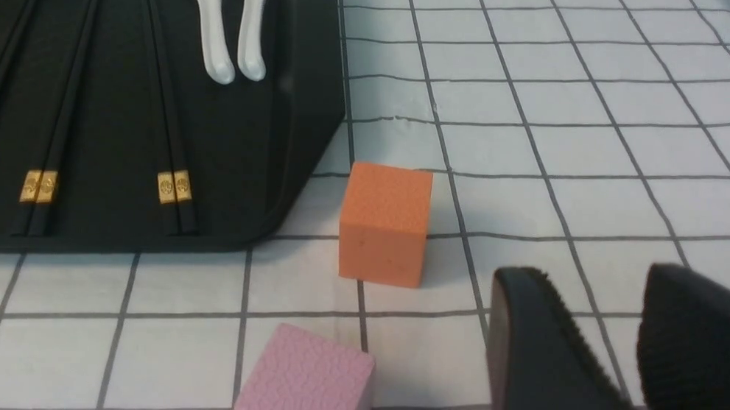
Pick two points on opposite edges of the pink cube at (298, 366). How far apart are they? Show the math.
Real size: about 4.1 cm
Opposite edges: (254, 366), (375, 366)
Size in the image = 375 - 254 = 121 px
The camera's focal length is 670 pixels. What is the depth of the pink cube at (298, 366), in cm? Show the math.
Depth = focal length * real size / size in the image = 670 * 4.1 / 121 = 22.7 cm
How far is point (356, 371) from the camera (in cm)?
22.7
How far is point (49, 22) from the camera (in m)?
0.442
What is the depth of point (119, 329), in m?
0.286
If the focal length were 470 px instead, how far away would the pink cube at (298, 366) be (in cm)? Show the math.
Depth = focal length * real size / size in the image = 470 * 4.1 / 121 = 15.9 cm
